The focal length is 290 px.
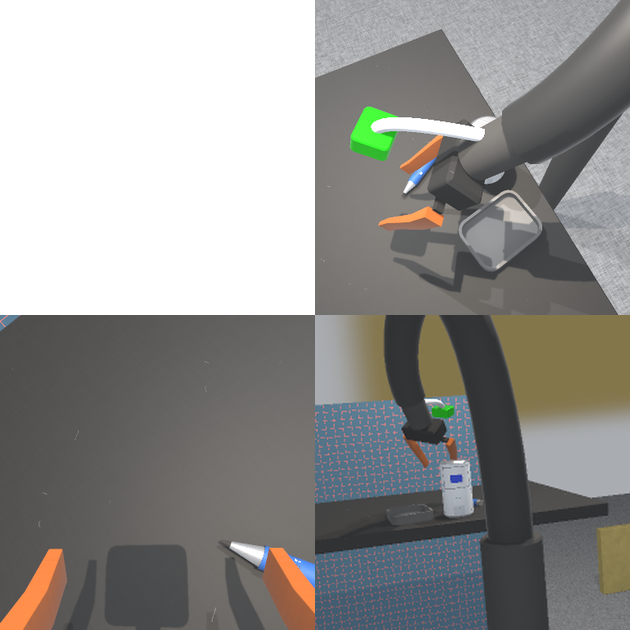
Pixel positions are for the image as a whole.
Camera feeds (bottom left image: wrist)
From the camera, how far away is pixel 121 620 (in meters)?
0.216

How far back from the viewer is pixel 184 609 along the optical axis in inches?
8.30

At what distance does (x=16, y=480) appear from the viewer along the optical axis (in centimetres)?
26.6

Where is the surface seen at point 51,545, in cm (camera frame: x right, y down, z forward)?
(-8.9, 6.1, 24.2)

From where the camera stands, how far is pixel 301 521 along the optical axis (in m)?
0.214

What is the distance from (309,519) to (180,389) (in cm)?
14.7

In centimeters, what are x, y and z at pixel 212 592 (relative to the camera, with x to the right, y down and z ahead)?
(3.9, 8.6, 21.1)

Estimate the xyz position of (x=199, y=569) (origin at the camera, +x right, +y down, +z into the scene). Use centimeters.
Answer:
(3.1, 7.2, 21.7)

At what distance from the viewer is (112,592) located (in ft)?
0.731

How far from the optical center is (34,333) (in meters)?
0.314

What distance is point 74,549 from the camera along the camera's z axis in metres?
0.238

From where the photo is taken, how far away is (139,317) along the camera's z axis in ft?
0.965

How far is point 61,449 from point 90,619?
14.5 centimetres

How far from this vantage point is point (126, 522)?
23.7 centimetres
